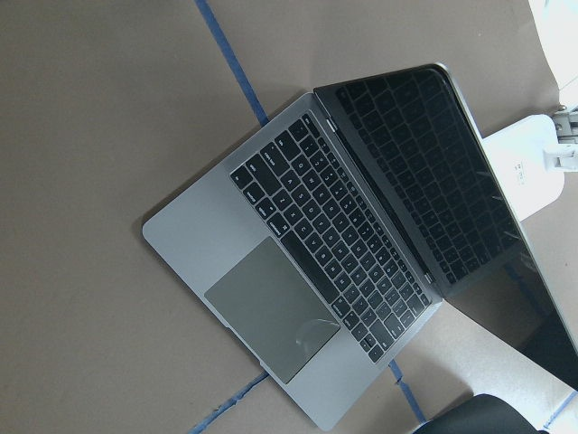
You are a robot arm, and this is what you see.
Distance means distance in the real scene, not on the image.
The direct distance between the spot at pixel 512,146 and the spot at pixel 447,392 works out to 33 centimetres.
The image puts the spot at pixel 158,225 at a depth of 37 centimetres.
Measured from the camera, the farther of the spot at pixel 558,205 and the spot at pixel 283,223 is the spot at pixel 558,205.
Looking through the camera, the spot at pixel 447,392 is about 55 centimetres away.
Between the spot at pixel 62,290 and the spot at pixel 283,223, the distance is 20 centimetres.
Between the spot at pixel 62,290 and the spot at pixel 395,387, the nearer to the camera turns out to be the spot at pixel 62,290.
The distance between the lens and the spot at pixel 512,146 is 53 centimetres.
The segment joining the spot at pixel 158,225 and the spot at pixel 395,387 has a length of 34 centimetres.
